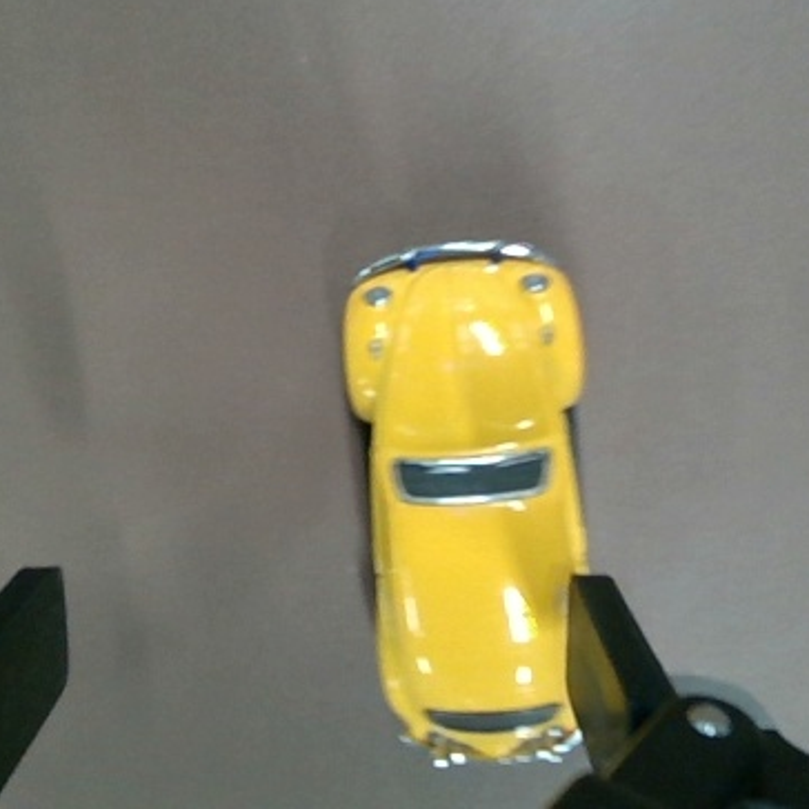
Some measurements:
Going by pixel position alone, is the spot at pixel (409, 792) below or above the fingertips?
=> below
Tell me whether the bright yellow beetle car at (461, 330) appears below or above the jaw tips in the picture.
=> above
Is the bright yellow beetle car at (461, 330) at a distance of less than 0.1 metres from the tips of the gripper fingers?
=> yes
